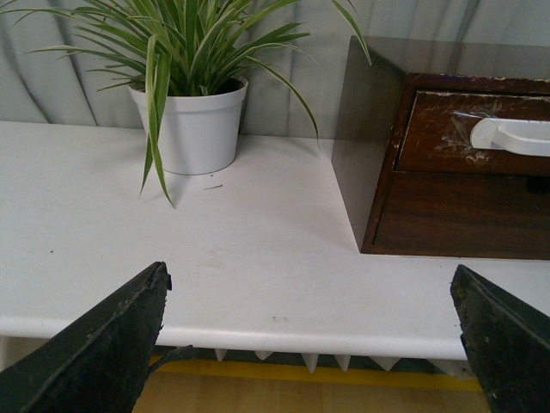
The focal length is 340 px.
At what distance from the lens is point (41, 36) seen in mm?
606

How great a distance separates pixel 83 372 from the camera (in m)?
0.063

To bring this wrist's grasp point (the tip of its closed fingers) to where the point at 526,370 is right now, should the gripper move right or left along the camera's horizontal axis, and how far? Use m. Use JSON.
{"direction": "right", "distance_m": 0.044}

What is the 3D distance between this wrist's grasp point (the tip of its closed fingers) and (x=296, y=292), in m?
0.265

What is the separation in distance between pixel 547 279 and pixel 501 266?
0.048m

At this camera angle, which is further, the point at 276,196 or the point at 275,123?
the point at 275,123

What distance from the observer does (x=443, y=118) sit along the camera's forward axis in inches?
12.52

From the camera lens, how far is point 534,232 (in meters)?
0.389

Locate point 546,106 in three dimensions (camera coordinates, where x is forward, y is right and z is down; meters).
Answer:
(0.315, 0.251, -0.097)

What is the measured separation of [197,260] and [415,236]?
0.252 meters

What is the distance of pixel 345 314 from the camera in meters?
0.337

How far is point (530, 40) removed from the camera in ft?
1.878

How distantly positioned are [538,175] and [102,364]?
1.380 ft

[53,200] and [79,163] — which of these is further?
[79,163]

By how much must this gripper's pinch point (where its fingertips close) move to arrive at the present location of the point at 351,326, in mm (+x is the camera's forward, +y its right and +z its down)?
(224, 62, 91)

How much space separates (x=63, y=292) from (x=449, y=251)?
0.428 m

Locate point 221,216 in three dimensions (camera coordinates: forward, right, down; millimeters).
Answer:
(468, -73, 7)

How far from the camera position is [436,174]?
34.9 cm

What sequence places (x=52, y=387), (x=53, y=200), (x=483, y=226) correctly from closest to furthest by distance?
(x=52, y=387), (x=483, y=226), (x=53, y=200)

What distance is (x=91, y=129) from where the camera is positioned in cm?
69.7

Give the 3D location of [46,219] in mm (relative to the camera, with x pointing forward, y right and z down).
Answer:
(442, -296, 11)

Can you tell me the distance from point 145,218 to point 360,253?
0.922ft

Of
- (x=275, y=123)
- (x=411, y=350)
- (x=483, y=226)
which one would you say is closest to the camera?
(x=411, y=350)

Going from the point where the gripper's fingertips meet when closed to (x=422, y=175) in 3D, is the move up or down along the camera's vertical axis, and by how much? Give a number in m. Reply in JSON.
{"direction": "up", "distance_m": 0.055}

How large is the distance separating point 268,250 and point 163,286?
0.318 m

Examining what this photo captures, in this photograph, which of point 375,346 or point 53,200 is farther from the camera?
point 53,200

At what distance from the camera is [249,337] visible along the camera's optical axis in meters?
0.315
